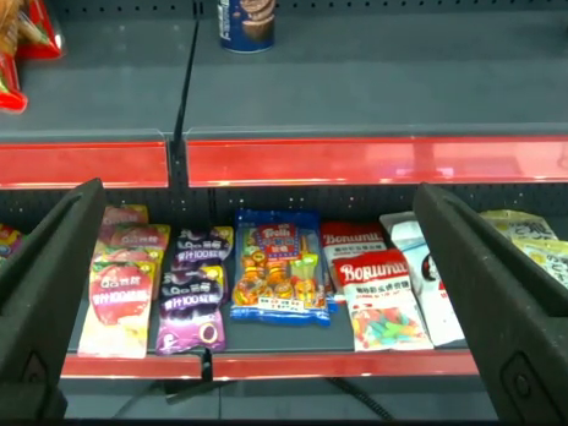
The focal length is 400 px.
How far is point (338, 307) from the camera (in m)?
0.672
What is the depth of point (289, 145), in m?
0.334
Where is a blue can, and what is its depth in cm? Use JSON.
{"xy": [250, 33], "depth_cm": 45.0}
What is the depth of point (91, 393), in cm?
94.5
